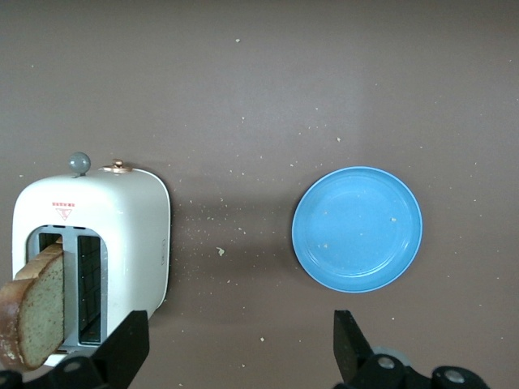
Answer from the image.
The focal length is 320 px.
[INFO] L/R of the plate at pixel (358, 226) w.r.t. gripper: Right.
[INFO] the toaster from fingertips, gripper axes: 6 in to the left; 1 in up; 7 in forward.
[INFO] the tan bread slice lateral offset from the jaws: 8 in to the left.
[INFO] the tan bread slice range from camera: 11 in.
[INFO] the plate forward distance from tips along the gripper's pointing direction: 13 in.
